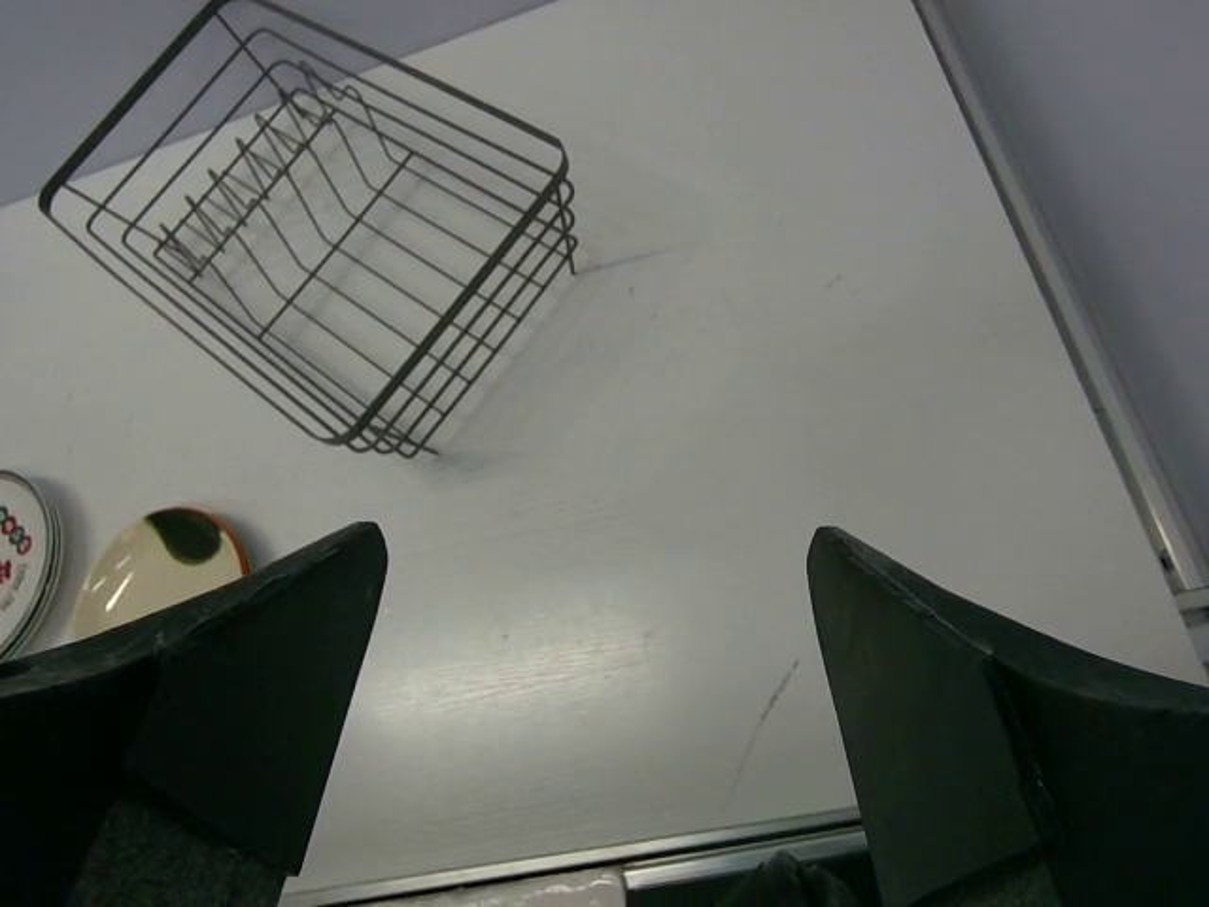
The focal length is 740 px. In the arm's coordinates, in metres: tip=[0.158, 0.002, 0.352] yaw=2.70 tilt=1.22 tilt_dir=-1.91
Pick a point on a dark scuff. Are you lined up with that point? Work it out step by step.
Dark scuff: at (773, 698)
Spot straight below the gripper: (762, 654)
Offset right in the image ≈ 0.005 m
Offset up in the image ≈ -0.025 m
Image right, in the arm's axes = (cos(yaw), sin(yaw)) = (cos(2.70), sin(2.70)) = (-0.904, 0.427)
Image up, in the arm's axes = (-sin(yaw), cos(yaw)) = (-0.427, -0.904)
Move = offset right × image right + offset up × image up = 0.005 × (-0.904, 0.427) + (-0.025) × (-0.427, -0.904) = (0.006, 0.025) m
Goal = tip + move = (0.158, 0.002) + (0.006, 0.025) = (0.164, 0.027) m
Distance to move = √(0.006² + 0.025²) = 0.026 m
Lined up (within 0.02 m)? 0.026 ≥ 0.02, so no
